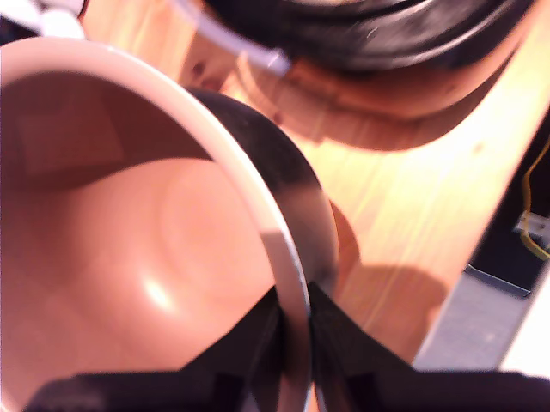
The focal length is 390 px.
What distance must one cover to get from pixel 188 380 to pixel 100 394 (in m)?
0.01

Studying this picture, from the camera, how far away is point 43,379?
0.525 ft

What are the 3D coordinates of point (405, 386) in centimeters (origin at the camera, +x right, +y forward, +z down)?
(1.8, 5.5, 2.6)

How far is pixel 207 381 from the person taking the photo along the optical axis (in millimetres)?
58

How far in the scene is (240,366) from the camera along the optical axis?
8.1 centimetres

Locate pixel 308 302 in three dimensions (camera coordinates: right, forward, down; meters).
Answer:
(0.008, 0.106, 0.027)

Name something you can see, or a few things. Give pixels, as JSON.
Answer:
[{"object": "pot", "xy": [283, 197]}]

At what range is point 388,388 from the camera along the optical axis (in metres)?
0.06

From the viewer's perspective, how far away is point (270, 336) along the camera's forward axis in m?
0.10

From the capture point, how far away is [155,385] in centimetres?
5.7

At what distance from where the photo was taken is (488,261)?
0.88m

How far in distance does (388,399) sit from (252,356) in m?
0.04

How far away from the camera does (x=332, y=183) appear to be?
345mm
